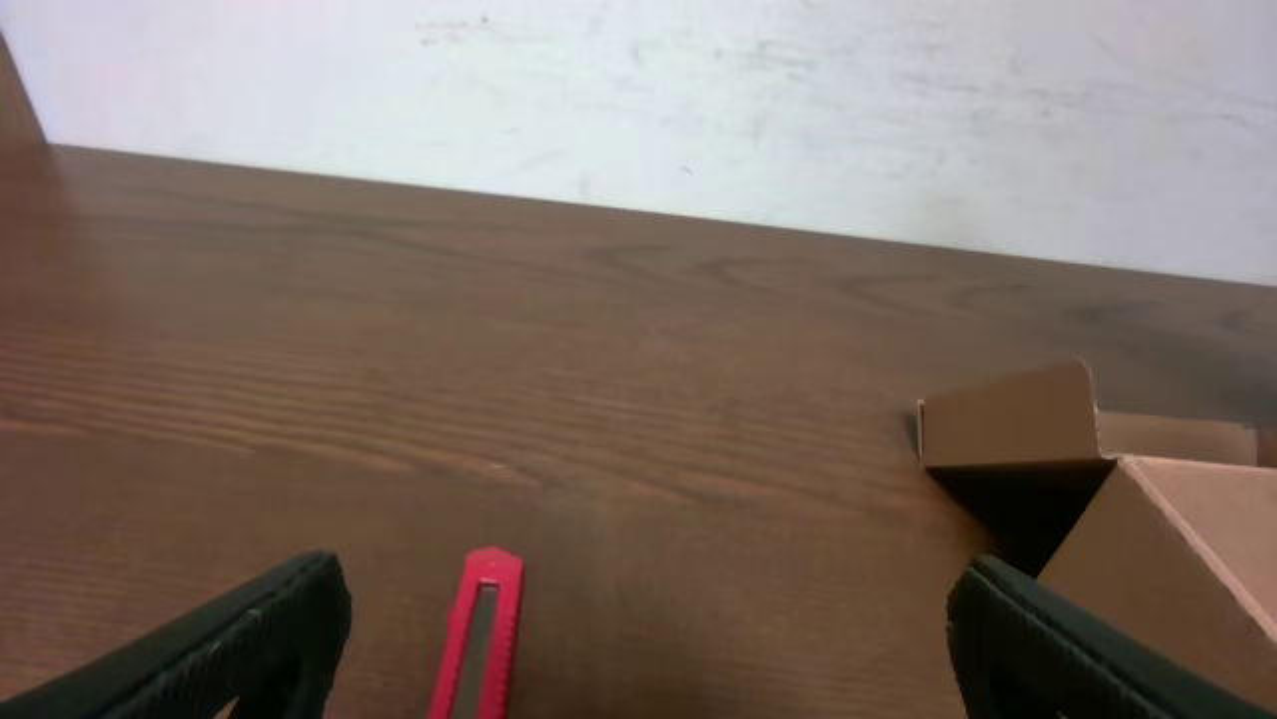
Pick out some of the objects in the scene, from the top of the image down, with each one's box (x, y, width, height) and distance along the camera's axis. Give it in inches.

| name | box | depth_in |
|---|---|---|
| brown cardboard box | [918, 361, 359, 350] | 7.9 |
| red utility knife | [429, 547, 94, 172] | 9.1 |

